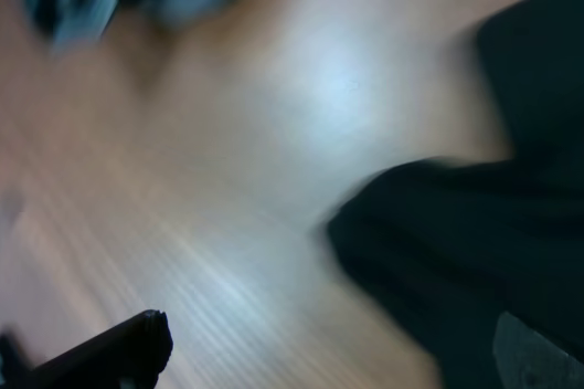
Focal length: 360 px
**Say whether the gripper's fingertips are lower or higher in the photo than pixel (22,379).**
Higher.

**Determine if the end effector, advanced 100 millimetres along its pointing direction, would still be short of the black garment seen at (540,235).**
No.

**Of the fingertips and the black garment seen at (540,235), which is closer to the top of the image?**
The black garment seen at (540,235).

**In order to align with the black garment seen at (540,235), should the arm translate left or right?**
Right.

